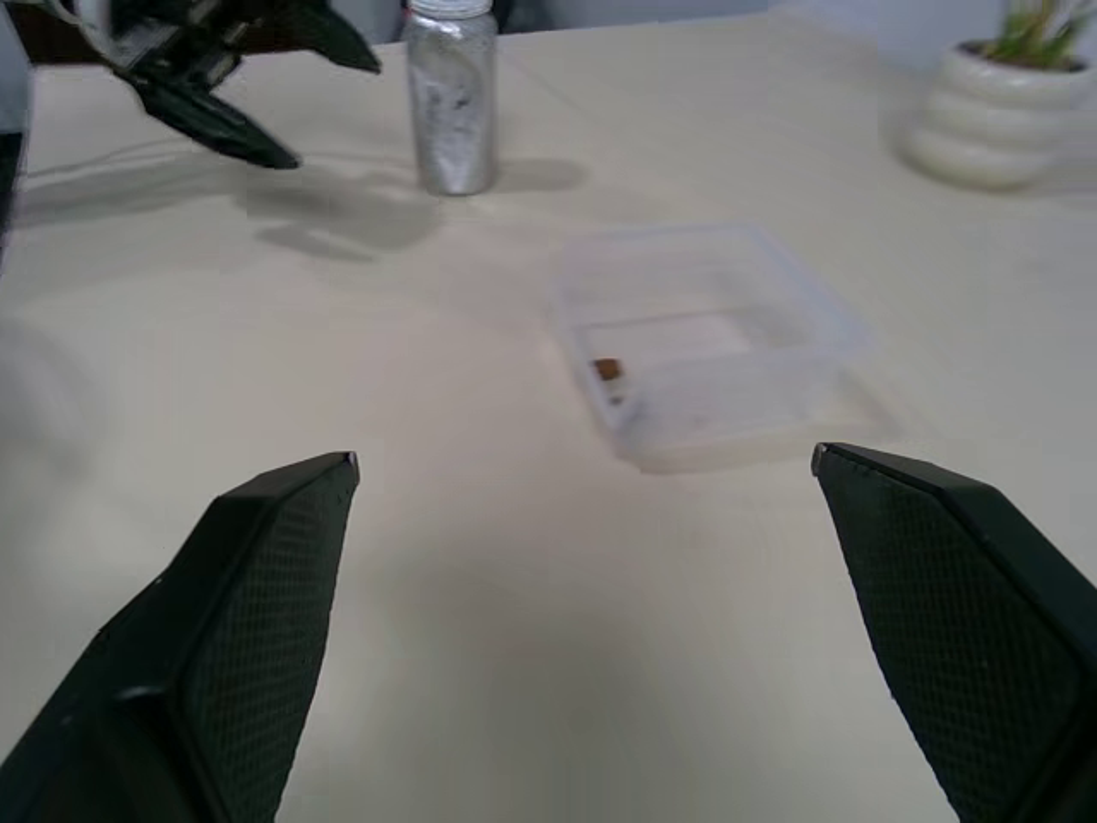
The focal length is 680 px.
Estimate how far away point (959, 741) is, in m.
0.069
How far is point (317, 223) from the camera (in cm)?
42.5
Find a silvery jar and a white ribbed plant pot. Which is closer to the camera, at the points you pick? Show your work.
Silvery jar: at (449, 103), depth: about 40.7 cm
White ribbed plant pot: at (993, 127), depth: about 48.1 cm
Depths: 40.7 < 48.1
Answer: silvery jar
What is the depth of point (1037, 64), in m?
0.493
